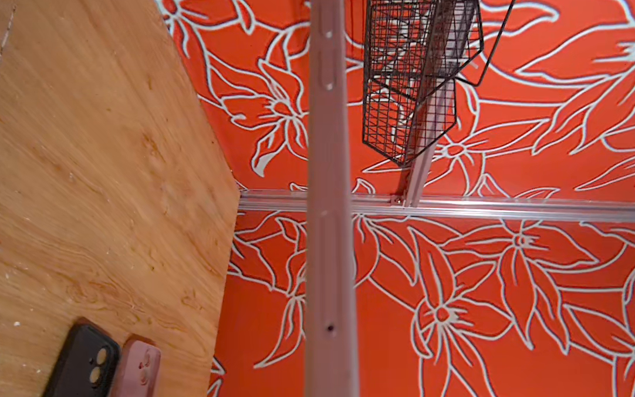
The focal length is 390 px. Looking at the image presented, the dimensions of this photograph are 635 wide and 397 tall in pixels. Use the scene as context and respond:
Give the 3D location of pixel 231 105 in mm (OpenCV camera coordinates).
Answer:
(-150, -150, 716)

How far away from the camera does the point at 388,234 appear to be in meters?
0.908

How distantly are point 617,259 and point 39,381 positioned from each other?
3.341ft

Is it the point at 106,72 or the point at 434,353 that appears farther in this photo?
the point at 434,353

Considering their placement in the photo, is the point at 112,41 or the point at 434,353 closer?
the point at 112,41

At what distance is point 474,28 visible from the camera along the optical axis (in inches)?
21.17

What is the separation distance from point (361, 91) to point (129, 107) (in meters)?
0.356

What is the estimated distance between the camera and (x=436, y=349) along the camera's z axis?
30.53 inches

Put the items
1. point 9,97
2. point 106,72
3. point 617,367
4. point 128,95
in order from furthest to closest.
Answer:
point 617,367, point 128,95, point 106,72, point 9,97

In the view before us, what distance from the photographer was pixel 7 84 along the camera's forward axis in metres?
0.303

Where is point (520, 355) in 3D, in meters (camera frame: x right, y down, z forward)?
(0.406, 0.293, 0.757)

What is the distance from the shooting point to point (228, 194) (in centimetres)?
80.7

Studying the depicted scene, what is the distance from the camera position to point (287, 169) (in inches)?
34.02

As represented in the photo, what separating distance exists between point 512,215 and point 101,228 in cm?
82.8

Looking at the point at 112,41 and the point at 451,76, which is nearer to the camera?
the point at 112,41

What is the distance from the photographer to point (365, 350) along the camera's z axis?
787 mm

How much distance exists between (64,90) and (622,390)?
3.196 feet

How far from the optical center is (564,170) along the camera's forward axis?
0.788 meters

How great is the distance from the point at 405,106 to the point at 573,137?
31.4 cm

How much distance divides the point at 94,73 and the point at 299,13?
279 millimetres

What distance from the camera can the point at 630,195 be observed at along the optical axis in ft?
2.757

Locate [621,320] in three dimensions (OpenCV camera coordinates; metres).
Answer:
(0.618, 0.233, 0.773)

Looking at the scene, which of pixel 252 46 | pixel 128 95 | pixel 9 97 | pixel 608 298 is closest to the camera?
pixel 9 97
